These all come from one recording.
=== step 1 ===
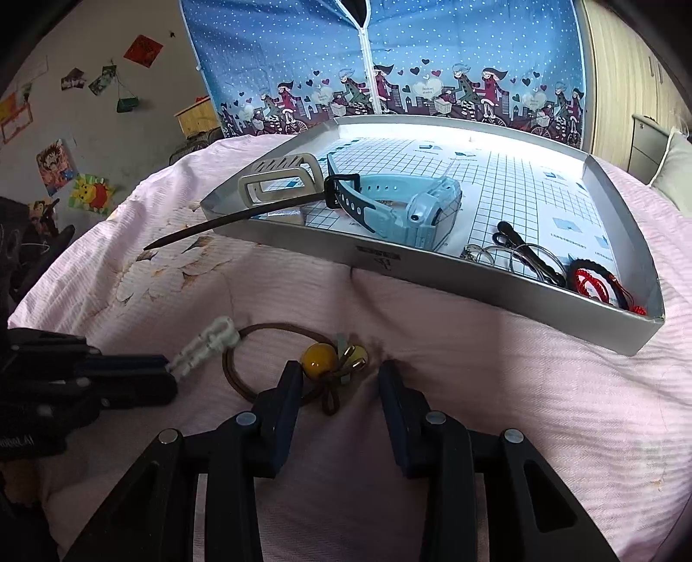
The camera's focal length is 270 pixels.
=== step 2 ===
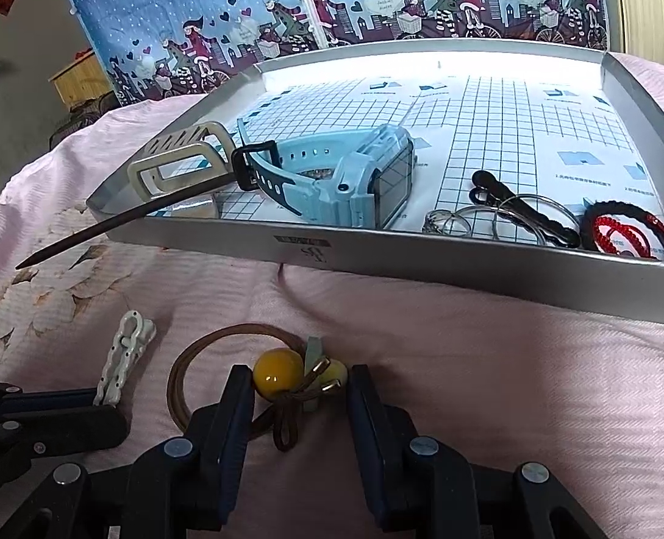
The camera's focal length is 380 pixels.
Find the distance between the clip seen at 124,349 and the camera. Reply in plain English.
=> Close to 140 millimetres.
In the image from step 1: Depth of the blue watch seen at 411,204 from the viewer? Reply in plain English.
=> Depth: 122 millimetres.
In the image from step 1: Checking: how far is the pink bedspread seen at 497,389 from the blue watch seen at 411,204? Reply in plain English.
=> ~94 millimetres
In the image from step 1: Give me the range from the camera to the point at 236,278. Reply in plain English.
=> 174 millimetres from the camera.
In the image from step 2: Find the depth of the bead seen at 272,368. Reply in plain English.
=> That's 111 millimetres.
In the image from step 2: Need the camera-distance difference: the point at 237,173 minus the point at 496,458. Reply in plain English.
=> The point at 237,173 sits 89 millimetres further back.
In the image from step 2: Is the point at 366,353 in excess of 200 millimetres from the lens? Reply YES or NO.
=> NO
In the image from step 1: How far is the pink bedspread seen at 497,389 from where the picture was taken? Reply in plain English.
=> Roughly 90 millimetres from the viewpoint.
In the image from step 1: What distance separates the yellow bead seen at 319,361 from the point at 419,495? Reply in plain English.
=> About 67 millimetres.
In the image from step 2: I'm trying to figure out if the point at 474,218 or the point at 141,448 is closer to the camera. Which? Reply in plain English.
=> The point at 141,448 is closer.
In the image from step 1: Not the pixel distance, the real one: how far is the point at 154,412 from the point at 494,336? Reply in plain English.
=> Around 174 millimetres, point to point.
